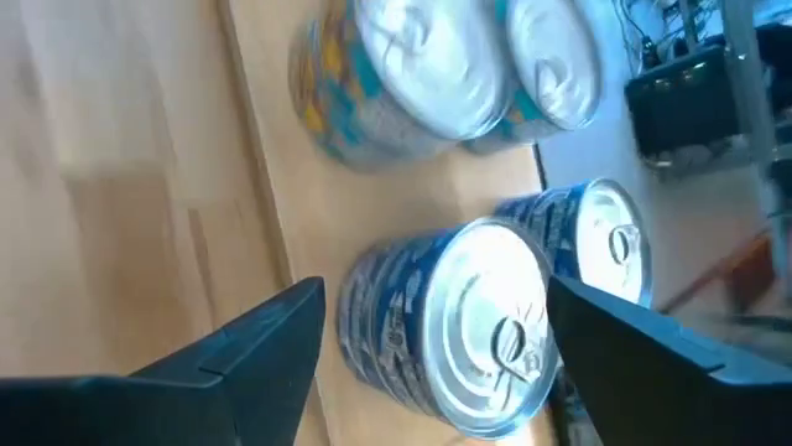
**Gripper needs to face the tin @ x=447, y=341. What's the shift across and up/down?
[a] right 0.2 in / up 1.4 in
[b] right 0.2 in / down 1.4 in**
[b] right 0.2 in / down 1.4 in

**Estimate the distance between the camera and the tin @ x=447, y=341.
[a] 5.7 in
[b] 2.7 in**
[a] 5.7 in

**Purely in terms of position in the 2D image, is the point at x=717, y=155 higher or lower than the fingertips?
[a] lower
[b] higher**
[b] higher

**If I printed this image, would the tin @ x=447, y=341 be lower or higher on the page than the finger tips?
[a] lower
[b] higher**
[a] lower

